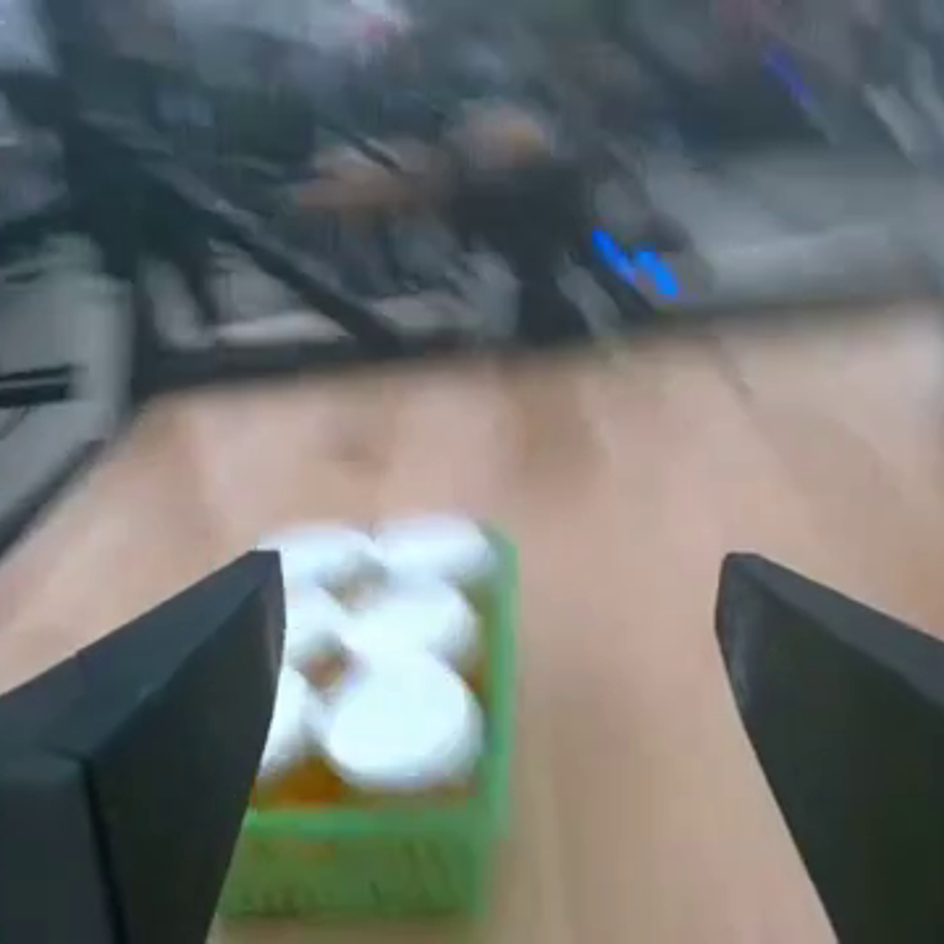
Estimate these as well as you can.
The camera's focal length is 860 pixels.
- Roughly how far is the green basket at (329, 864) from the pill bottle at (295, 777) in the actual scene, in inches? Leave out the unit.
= 1.1
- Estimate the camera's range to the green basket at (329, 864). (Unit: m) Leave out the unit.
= 0.237
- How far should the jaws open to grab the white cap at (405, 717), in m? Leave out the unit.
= 0.043
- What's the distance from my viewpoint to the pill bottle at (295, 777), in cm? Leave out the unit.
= 23.4
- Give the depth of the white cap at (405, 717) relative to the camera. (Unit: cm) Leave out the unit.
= 23.8
